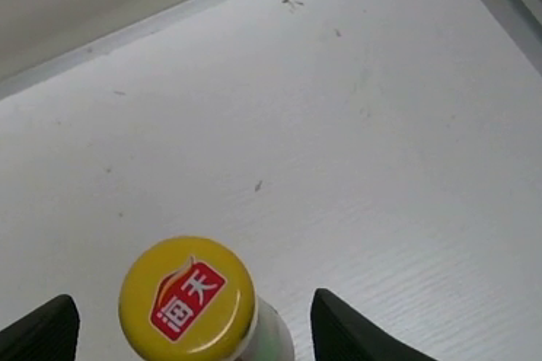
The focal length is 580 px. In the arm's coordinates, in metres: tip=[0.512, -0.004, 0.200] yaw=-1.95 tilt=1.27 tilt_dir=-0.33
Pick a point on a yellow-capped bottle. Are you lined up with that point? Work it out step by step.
Yellow-capped bottle: at (184, 297)
Going straight down, the gripper lands at: (193, 306)
Gap right in the image ≈ 0.001 m
Gap up in the image ≈ -0.002 m
Image right, in the arm's axes = (cos(yaw), sin(yaw)) = (cos(-1.95), sin(-1.95)) = (-0.370, -0.929)
Image up, in the arm's axes = (-sin(yaw), cos(yaw)) = (0.929, -0.370)
Move = gap right * image right + gap up * image up = 0.001 * (-0.370, -0.929) + (-0.002) * (0.929, -0.370) = (-0.002, 0.000) m
New position = tip + move = (0.512, -0.004) + (-0.002, 0.000) = (0.510, -0.004) m
Distance to move = sqrt((-0.002)^2 + 0.000^2) = 0.002 m
Lined up (within 0.02 m)? 0.002 < 0.02, so yes
